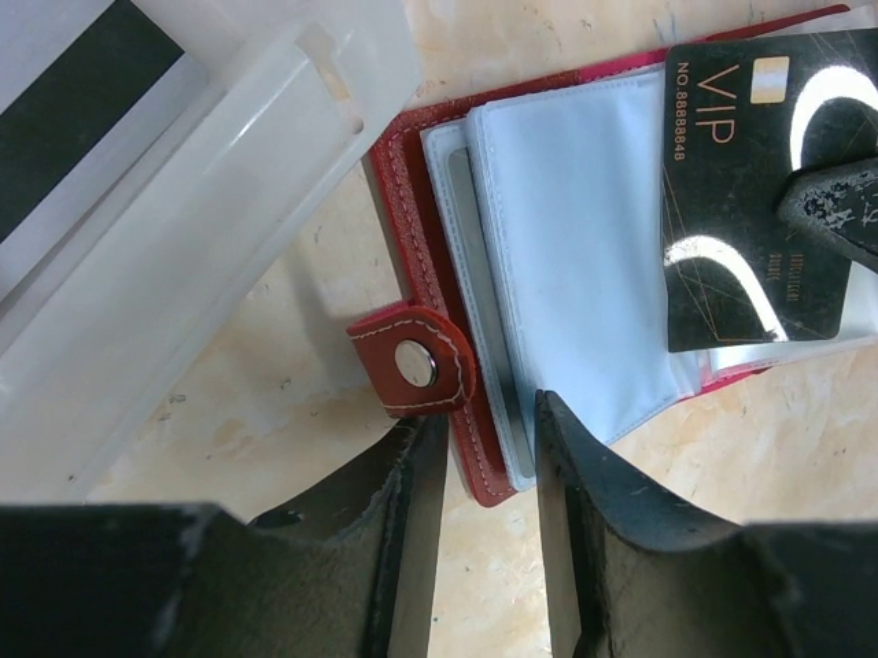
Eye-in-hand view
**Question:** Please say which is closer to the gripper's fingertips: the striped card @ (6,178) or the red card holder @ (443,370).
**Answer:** The red card holder.

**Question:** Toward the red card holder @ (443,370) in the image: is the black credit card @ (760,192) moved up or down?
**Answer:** Down.

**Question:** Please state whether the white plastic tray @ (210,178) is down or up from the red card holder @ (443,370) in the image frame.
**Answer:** Up.

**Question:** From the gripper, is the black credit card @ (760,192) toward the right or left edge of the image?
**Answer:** Right.

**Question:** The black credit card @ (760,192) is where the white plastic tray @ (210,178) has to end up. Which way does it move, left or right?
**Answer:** Right.

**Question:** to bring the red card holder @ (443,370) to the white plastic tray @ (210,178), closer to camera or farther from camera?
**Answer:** Closer.

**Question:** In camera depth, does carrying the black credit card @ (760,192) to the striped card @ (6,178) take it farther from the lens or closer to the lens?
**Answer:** Closer.

